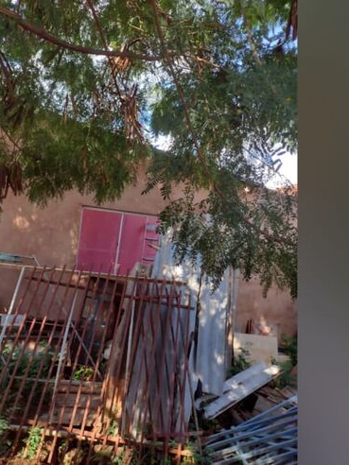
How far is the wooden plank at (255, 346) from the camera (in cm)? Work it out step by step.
Opposite edges: (232, 347), (278, 351)
Actual size ≈ 39.3 cm
Size in pixels = √((278 - 232)² + (351 - 347)²) = 46 px
Focal length ≈ 450 px
Depth = focal length · actual size / size in pixels = 450 · 39.3 / 46 = 384.5 cm
